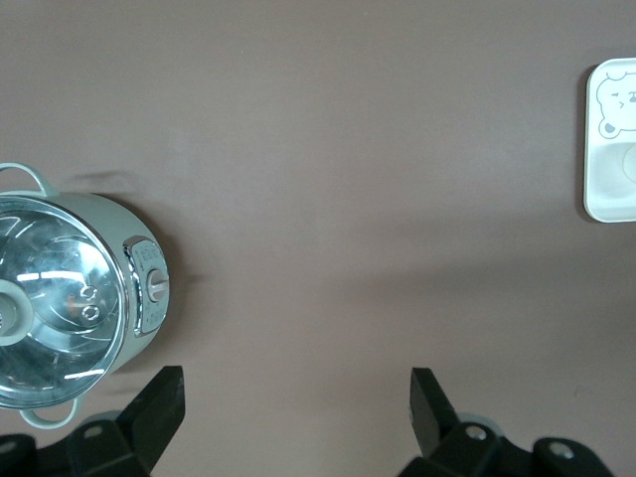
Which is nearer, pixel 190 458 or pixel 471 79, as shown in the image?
pixel 471 79

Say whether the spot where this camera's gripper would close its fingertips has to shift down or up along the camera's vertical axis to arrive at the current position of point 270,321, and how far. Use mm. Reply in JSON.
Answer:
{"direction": "down", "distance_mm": 53}

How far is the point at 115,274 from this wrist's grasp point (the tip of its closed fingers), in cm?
33.2

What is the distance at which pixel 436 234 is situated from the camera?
55.3cm

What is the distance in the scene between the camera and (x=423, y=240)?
21.81 inches

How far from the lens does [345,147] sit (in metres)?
0.539

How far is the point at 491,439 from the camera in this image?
0.103 metres

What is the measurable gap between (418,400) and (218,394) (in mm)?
506

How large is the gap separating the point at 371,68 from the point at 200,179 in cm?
28.4

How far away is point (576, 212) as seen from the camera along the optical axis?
0.551 meters

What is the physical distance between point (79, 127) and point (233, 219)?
249 millimetres

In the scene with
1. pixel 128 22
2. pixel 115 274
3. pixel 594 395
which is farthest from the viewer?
pixel 594 395

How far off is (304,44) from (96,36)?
0.284 meters

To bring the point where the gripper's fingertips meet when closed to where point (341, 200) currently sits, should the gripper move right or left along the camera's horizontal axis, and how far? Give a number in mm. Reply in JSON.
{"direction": "right", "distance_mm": 39}

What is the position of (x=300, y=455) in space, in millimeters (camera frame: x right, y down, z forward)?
(-32, 327, 588)

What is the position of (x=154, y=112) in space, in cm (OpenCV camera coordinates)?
(-23.2, -18.1, 53.3)

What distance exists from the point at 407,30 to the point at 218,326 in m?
0.496

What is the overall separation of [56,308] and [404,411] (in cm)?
50.3

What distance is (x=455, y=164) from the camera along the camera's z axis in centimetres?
54.3

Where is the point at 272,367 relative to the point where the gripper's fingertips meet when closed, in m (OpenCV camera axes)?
(-0.062, 0.123, 0.408)

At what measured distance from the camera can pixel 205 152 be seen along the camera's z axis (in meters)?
0.539

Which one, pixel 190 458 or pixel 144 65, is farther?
pixel 190 458

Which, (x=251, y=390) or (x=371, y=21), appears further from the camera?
(x=251, y=390)

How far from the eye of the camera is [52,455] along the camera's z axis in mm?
105

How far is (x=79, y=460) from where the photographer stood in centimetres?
9.6

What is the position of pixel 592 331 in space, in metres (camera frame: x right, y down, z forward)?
(0.406, 0.132, 0.570)

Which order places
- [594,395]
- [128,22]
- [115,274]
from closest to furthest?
[115,274]
[128,22]
[594,395]
